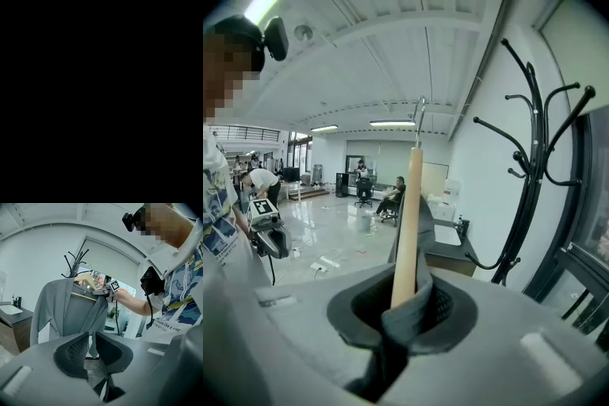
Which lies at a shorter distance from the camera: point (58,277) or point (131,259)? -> point (58,277)
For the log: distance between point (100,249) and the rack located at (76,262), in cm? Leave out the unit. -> 86.3
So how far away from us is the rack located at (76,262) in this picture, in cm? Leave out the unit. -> 58.3
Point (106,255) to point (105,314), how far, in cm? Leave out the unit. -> 130.7
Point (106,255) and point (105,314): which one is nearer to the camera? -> point (105,314)
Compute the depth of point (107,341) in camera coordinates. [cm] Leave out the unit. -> 7.5
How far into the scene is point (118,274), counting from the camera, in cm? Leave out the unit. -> 120.6
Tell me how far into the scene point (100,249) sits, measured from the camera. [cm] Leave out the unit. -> 102.6
